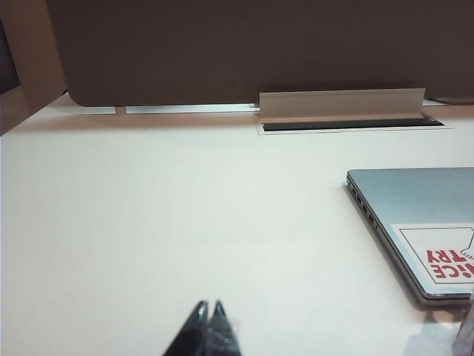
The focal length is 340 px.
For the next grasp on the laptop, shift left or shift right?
right
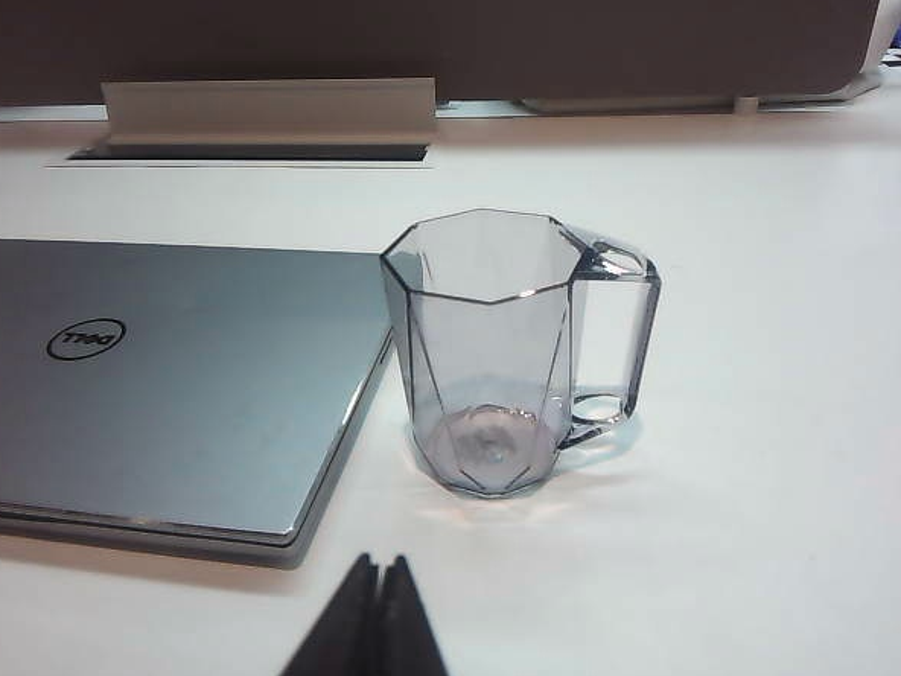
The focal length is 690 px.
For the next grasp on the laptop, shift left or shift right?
left
